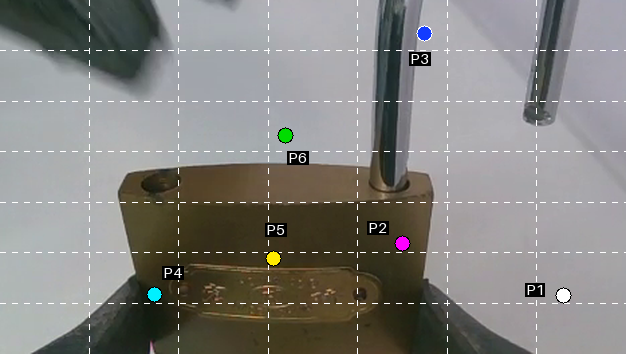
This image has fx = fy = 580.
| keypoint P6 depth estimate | 54 centimeters |
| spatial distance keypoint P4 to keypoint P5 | 3 centimeters |
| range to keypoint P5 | 12 centimeters |
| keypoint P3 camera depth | 71 centimeters |
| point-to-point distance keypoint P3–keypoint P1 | 35 centimeters |
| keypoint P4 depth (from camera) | 13 centimeters |
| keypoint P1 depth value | 53 centimeters |
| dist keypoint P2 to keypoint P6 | 42 centimeters |
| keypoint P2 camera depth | 12 centimeters |
